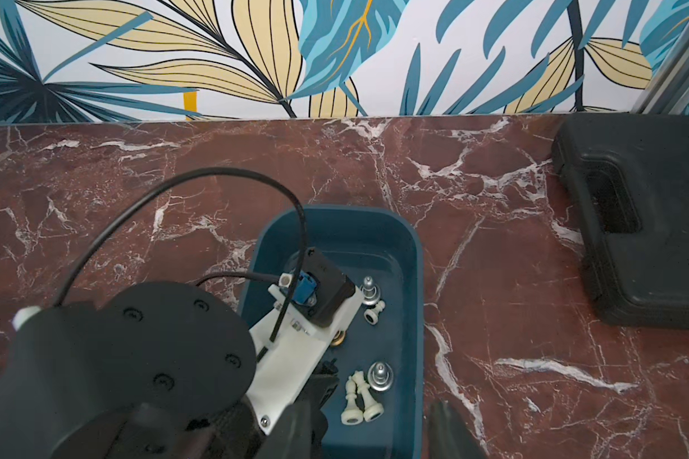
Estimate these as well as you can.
[request] Estimate the distance from the camera to the flat black hard case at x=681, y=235. Report lengths in cm.
[reply] 36.8cm
[request] From the jaws, how far left or right is the flat black hard case? Report lengths in cm.
[reply] 30.4cm right
